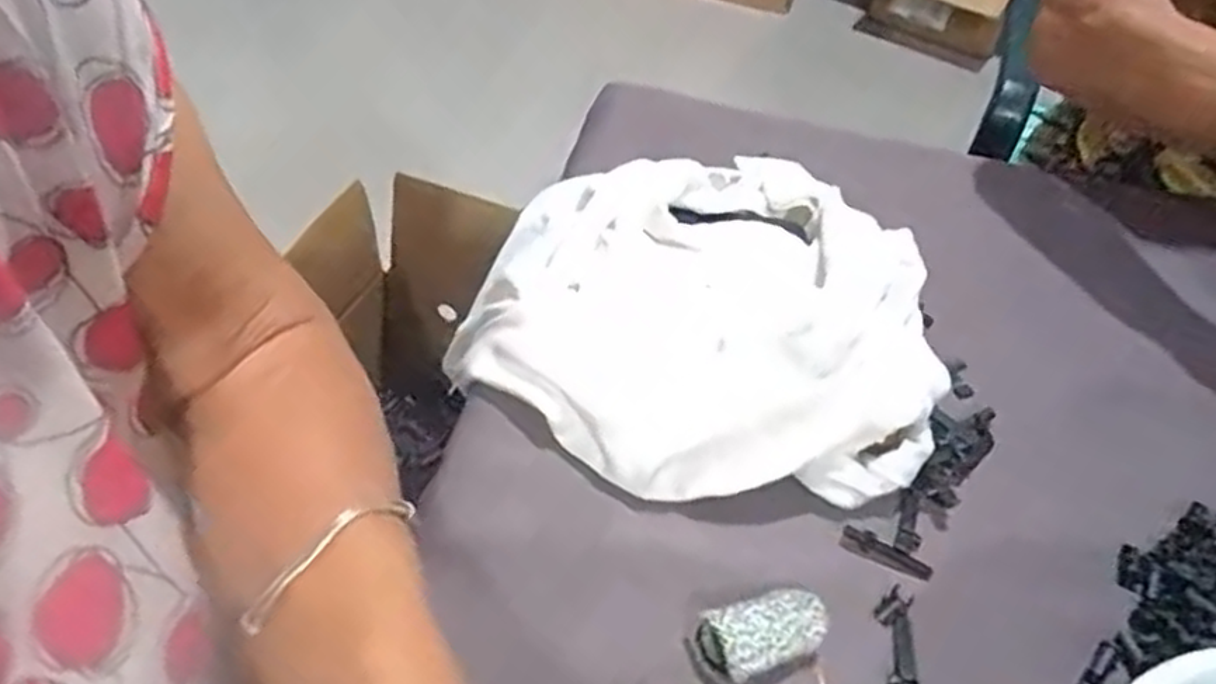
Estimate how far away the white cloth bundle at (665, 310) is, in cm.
42.4
